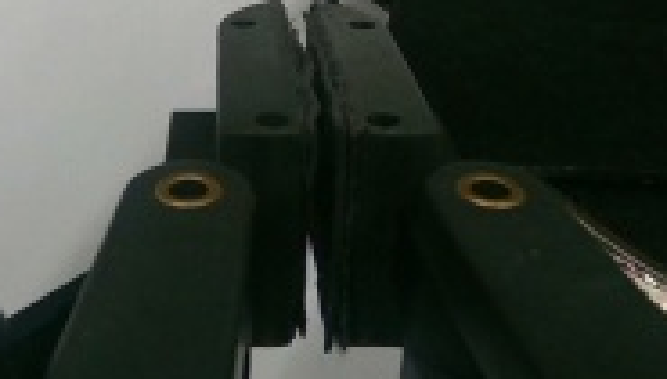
Tell me the distance from the camera to the spot at pixel (156,247). Tell me briefly. -> 67 millimetres or so.
Estimate the camera's range to the spot at pixel (528,88). Tell me briefly. -> Roughly 128 millimetres.
How far away from the viewer does the spot at pixel (37,175) sit? Answer in a sentence. -> The camera is 140 millimetres from the spot at pixel (37,175).
Kindly provide the distance between the spot at pixel (571,268) and the spot at pixel (37,175). Tell me briefly. -> Just about 104 millimetres.
Which has the larger distance to the camera, the spot at pixel (290,279) or the spot at pixel (117,120)? Tell me briefly. -> Probably the spot at pixel (117,120).
Please report the distance between the lens and the spot at pixel (373,175). Answer in a sentence. -> It's about 80 millimetres away.
Is the gap between the camera and the spot at pixel (571,268) smaller than 31 millimetres? True or false? -> False
